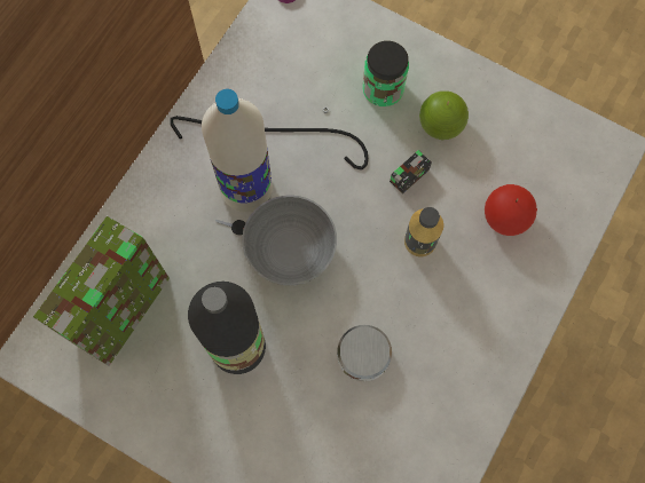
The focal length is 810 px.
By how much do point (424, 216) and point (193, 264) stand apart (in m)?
0.39

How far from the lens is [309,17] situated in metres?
1.48

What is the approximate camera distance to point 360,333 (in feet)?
4.14

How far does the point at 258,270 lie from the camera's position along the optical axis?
1.29m

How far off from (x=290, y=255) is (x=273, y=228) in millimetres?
54

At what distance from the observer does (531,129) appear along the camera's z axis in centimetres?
141.2

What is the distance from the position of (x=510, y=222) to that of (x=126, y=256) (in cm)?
59.5

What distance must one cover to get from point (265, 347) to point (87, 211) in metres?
0.88

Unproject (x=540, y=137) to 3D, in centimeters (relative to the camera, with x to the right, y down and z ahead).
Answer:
(37.8, -18.0, 140.8)

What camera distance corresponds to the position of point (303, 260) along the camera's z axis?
1332 millimetres

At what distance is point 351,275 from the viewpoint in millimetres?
1328

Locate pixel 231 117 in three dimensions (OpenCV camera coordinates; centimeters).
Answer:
(-12.2, -16.7, 109.8)

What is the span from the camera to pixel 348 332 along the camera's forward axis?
1.26 m

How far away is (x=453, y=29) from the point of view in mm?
2216

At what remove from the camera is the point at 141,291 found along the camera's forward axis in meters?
1.23

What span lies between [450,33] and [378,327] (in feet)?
3.87

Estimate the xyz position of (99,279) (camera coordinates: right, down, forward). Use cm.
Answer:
(-30.3, 5.2, 110.6)
